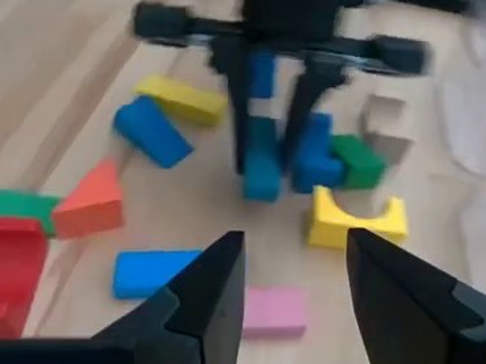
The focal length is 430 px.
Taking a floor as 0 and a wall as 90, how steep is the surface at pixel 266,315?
approx. 1 degree
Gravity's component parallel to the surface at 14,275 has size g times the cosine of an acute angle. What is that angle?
approx. 73 degrees
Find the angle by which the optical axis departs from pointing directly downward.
approx. 40 degrees
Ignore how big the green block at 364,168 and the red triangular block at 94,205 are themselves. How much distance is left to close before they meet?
approx. 15.8 centimetres
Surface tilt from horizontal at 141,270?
approx. 3 degrees
